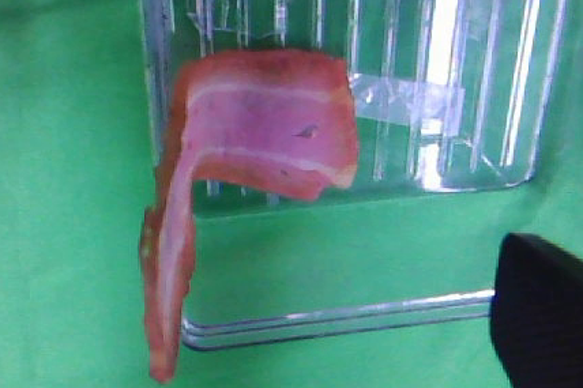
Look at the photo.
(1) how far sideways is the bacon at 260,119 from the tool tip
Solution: right 1.3 centimetres
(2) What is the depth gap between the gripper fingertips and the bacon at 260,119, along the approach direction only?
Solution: 8.6 centimetres
